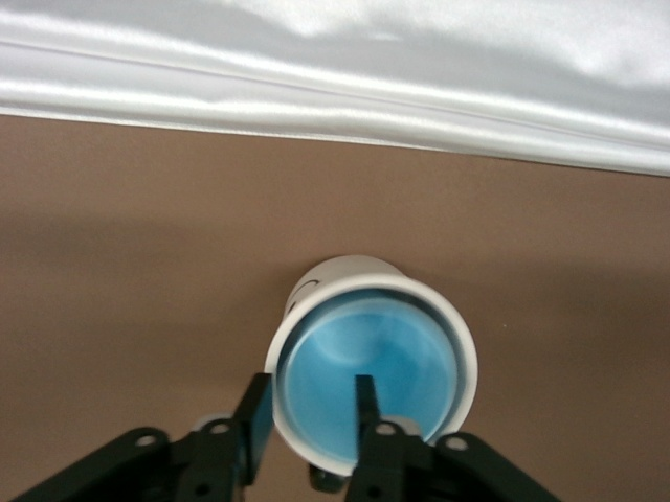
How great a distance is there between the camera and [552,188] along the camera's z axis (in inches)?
9.92

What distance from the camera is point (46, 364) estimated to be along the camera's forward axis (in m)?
0.251

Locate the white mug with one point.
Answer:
(345, 271)

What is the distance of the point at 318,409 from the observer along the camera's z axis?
0.177 metres

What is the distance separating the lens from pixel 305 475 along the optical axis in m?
0.273

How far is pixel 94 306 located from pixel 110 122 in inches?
4.36

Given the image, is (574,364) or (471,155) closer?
(471,155)

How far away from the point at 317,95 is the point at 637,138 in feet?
0.637

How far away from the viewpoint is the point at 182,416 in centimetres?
26.2

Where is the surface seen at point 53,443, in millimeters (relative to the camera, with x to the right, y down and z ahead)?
(-183, 122, 260)

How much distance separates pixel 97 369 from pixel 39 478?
0.086 m

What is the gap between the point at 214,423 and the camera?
0.390ft

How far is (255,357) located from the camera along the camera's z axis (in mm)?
258

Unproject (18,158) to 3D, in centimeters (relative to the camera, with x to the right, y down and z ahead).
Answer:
(-18.4, -5.6, 23.1)

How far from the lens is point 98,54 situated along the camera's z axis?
0.713ft

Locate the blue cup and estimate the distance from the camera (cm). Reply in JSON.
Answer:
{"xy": [365, 357], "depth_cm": 19.4}

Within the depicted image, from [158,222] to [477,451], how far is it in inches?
8.28

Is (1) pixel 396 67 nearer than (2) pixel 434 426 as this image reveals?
No

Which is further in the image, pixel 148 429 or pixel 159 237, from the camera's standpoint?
pixel 159 237
